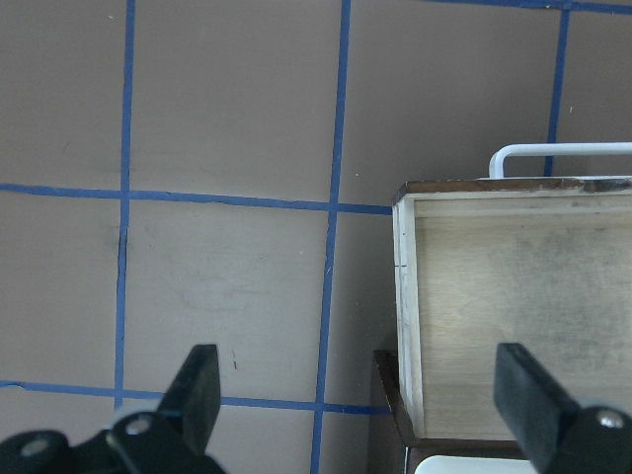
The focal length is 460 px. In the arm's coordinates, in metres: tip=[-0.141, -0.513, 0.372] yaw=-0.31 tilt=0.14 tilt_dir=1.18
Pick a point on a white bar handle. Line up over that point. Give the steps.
White bar handle: pixel (538, 148)
Going straight down, the gripper lands at: (338, 246)
Gap right in the picture ~ 0.168 m
Gap up in the picture ~ 0.094 m
Picture right, in the arm's axes = (cos(yaw), sin(yaw)) = (cos(-0.31), sin(-0.31)) = (0.952, -0.305)
Picture up, in the arm's axes = (-sin(yaw), cos(yaw)) = (0.305, 0.952)
Move = gap right * picture right + gap up * picture up = 0.168 * (0.952, -0.305) + 0.094 * (0.305, 0.952) = (0.189, 0.038) m
New position = tip + move = (-0.141, -0.513) + (0.189, 0.038) = (0.048, -0.475) m
Distance to move = sqrt(0.189**2 + 0.038**2) = 0.193 m
Lined up already (within 0.02 m)? 0.193 >= 0.02, so no
